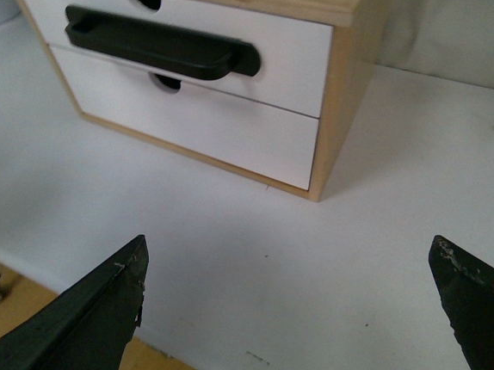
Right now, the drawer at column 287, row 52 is 18.5 cm from the gripper tips.
